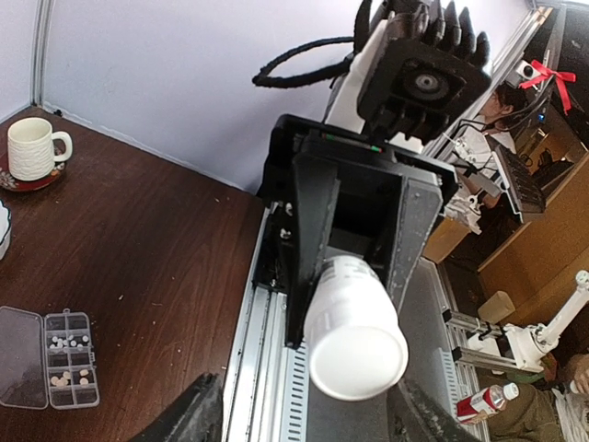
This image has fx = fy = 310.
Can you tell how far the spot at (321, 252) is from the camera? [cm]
12 cm
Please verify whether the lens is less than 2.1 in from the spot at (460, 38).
no
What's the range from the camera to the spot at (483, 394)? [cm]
48 cm
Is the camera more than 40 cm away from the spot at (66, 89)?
yes
